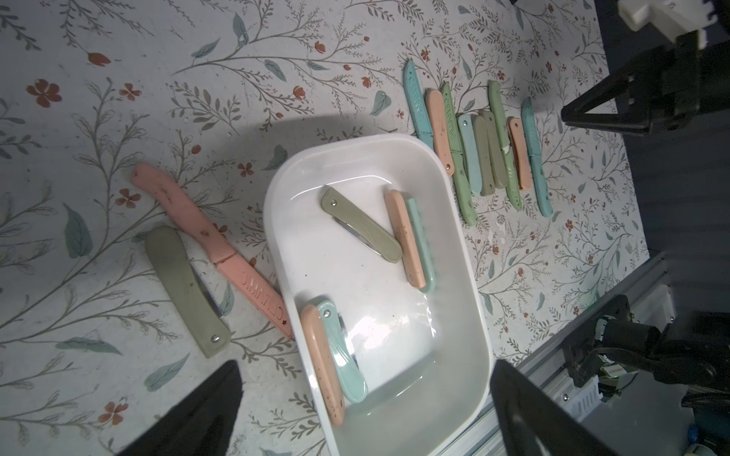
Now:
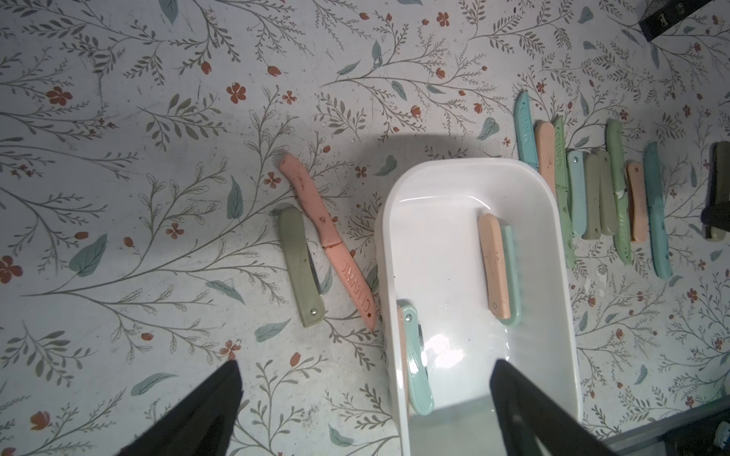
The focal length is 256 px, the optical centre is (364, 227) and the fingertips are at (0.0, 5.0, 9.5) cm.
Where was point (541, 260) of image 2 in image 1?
[442, 226]
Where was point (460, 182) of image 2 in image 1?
[357, 164]
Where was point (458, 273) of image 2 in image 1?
[372, 254]
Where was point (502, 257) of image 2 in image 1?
[409, 230]
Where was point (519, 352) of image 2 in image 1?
[439, 313]
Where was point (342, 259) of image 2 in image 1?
[240, 271]
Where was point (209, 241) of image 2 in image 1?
[49, 293]
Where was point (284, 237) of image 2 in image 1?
[157, 264]
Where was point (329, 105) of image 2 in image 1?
[189, 96]
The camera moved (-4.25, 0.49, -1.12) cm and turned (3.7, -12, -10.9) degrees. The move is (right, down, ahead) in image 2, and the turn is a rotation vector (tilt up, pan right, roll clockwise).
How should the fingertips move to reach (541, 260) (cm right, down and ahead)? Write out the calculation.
In image 1: (442, 226)
Lens distortion: small
With the camera's turn undone = (442, 226) rotated by (-3.7, 12, 10.9) degrees = (503, 265)
Shift in x = 503 - 541 = -38 px
Pixels from centre = 503 - 364 = 139 px
Depth = (focal length × move right - pixels from centre × move ahead) / shift = (256 × (-4.25) - 139 × (-1.12)) / (-38) = (-1088 - (-155.68)) / (-38) = -932.32 / (-38) = 24.5 cm
Right of the camera ≈ 17.0 cm
Down from the camera ≈ 3.0 cm
From the fingertips = (right, down, depth) - fingertips = (17.0, 3.0, 24.5) - (0.0, 5.0, 9.5) = (17.0, -2.0, 15.0) cm
Would the fingertips close on that exact spot? no
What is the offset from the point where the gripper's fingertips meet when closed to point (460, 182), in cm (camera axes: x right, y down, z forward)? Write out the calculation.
In image 1: (357, 164)
Lens distortion: small
With the camera's turn undone = (357, 164) rotated by (-3.7, 12, 10.9) degrees = (421, 185)
Shift in x = 421 - 460 = -39 px
Pixels from centre = 421 - 364 = 57 px
Depth = (focal length × move right - pixels from centre × move ahead) / shift = (256 × (-4.25) - 57 × (-1.12)) / (-39) = (-1088 - (-63.84)) / (-39) = -1024.16 / (-39) = 26.3 cm
Right of the camera ≈ 9.9 cm
Down from the camera ≈ -4.3 cm
From the fingertips = (right, down, depth) - fingertips = (9.9, -4.3, 26.3) - (0.0, 5.0, 9.5) = (9.9, -9.3, 16.8) cm
Would the fingertips close on that exact spot? no
